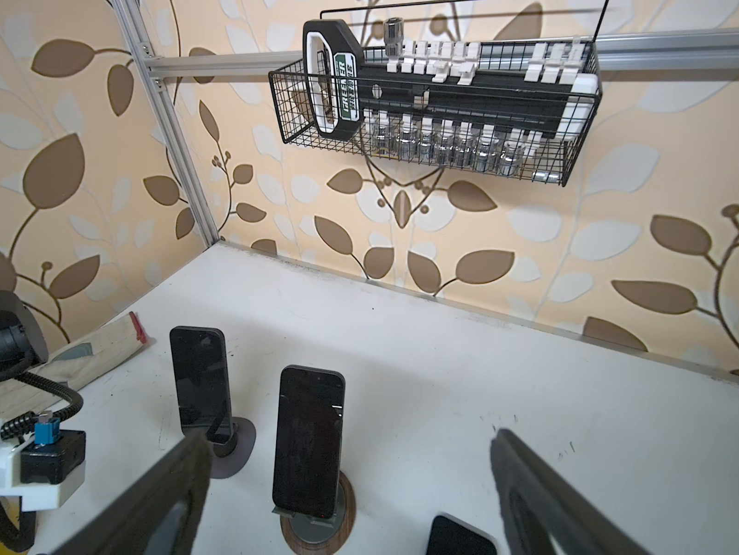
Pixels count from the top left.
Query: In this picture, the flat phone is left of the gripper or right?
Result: Right.
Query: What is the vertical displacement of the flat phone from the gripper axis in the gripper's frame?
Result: 12.6 inches down.
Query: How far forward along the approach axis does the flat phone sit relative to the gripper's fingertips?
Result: 4.9 inches.
